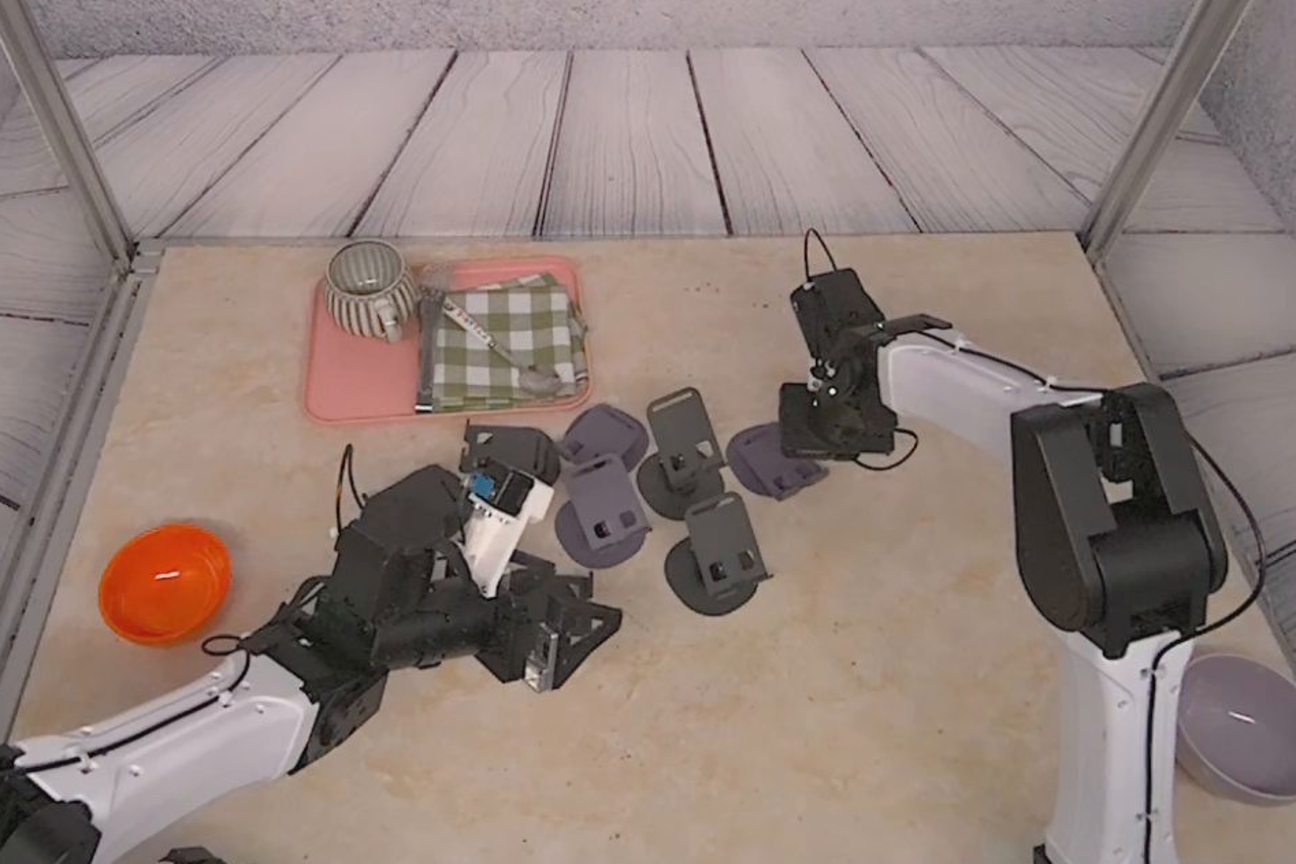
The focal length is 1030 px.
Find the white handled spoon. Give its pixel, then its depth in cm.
(545, 381), 107.8 cm
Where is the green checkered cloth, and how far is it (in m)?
(535, 321), 1.144 m
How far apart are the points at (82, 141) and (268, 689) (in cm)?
77.4
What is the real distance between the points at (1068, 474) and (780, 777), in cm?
40.7
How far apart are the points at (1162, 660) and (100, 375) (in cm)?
102.0
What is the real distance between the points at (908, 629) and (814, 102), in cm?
55.8
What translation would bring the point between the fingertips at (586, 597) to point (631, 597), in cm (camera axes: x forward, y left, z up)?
12.9, -4.5, -3.5
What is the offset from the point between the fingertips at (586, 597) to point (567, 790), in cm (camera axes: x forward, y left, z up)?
2.0, 1.5, -16.2
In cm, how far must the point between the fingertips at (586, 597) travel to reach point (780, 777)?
22.2
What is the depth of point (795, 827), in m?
0.818
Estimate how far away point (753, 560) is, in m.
0.915
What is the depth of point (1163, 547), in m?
0.571
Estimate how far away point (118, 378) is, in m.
1.128
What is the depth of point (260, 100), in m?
1.123
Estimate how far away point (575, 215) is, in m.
1.254
